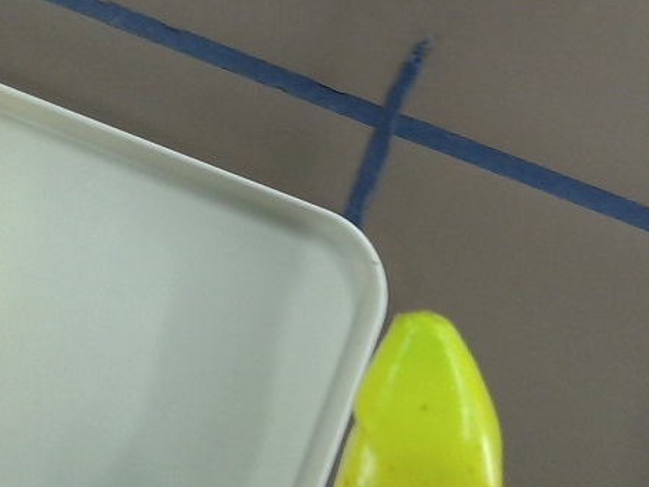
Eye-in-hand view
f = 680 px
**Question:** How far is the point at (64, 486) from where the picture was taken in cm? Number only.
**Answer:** 27.4

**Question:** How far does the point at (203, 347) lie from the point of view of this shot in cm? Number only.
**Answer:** 28.0

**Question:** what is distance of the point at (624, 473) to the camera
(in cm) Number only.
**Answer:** 27.5

